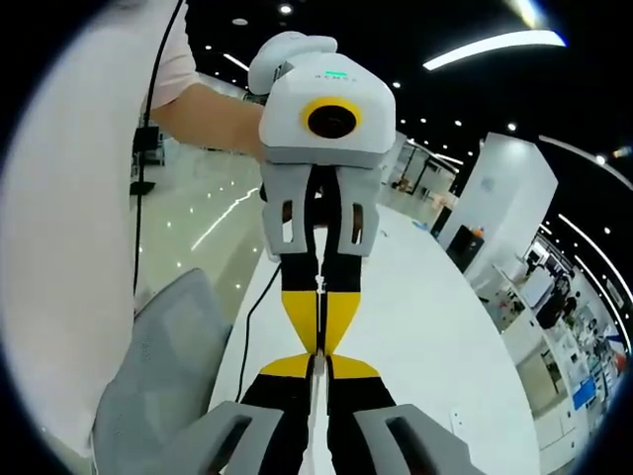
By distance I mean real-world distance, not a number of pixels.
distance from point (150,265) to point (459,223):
3.88 m
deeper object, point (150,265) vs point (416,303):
Point (150,265)
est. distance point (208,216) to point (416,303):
2.68 m
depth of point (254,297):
0.51 m
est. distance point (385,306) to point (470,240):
2.28 m
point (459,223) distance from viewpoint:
2.55 m
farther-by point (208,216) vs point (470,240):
0.39 m
